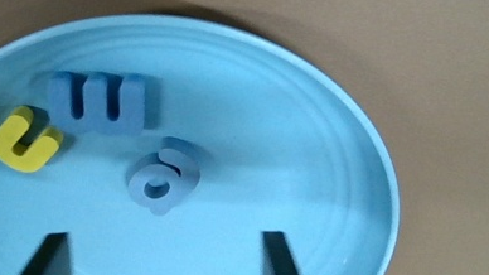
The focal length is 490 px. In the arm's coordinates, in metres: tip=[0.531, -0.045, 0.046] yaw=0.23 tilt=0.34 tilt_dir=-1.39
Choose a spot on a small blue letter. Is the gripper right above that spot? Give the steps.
Small blue letter: pixel (163, 179)
Where the gripper would land: (172, 170)
Gap right in the image ≈ -0.005 m
Gap up in the image ≈ -0.008 m
Image right, in the arm's axes = (cos(yaw), sin(yaw)) = (cos(0.23), sin(0.23)) = (0.974, 0.228)
Image up, in the arm's axes = (-sin(yaw), cos(yaw)) = (-0.228, 0.974)
Move = gap right × image right + gap up × image up = -0.005 × (0.974, 0.228) + (-0.008) × (-0.228, 0.974) = (-0.003, -0.009) m
New position = tip + move = (0.531, -0.045) + (-0.003, -0.009) = (0.528, -0.054) m
Length of the move = √((-0.003)² + (-0.009)²) = 0.009 m
Lined up (within 0.02 m)? 0.009 < 0.02, so yes
